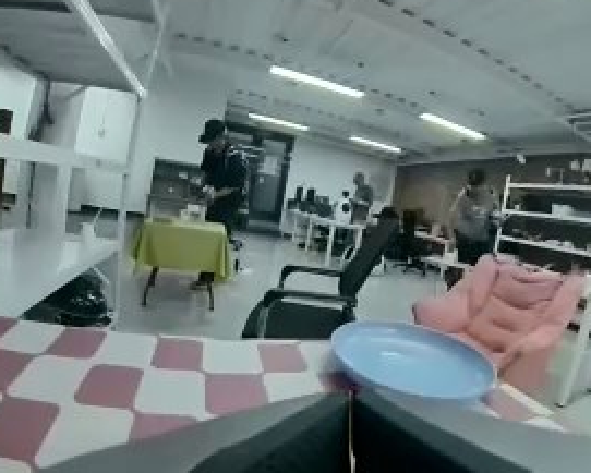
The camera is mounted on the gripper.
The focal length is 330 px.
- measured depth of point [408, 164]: 5.29m
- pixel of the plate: [413, 362]
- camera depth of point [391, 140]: 4.98m
